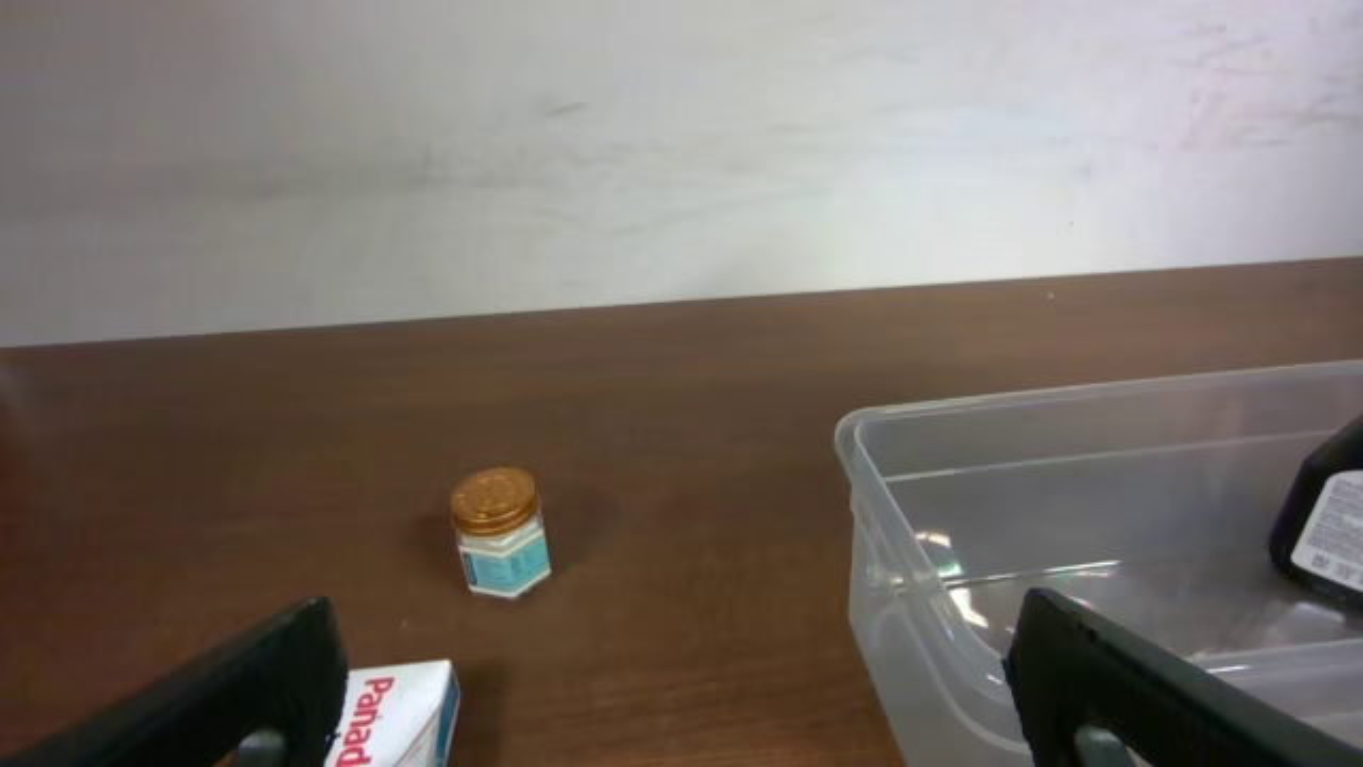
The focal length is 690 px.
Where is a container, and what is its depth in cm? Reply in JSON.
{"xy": [495, 499], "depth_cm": 31.1}
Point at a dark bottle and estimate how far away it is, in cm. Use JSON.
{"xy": [1317, 531], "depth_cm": 29.6}
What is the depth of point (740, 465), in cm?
41.1
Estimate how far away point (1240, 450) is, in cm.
30.1
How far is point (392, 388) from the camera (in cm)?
50.7
